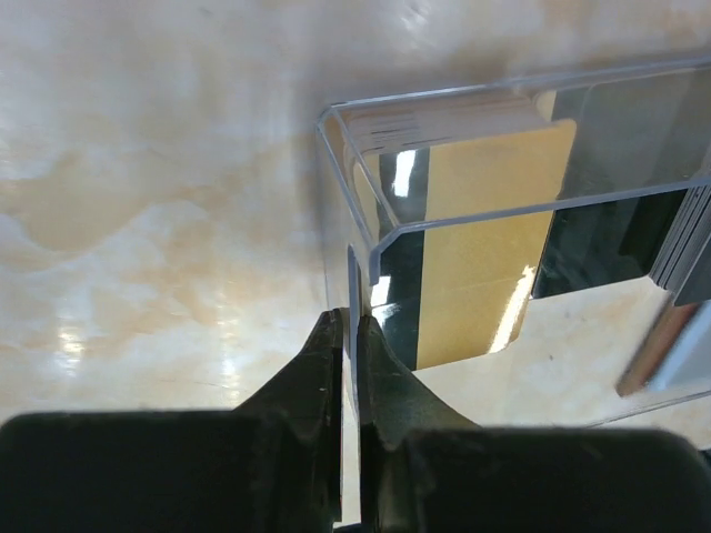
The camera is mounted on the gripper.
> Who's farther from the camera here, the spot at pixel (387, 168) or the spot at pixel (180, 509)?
The spot at pixel (387, 168) is the farther one.
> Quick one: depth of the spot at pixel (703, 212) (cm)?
Around 17.0 centimetres.
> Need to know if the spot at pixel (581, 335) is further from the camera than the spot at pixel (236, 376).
yep
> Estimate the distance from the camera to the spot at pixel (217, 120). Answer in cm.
12.6 centimetres from the camera.
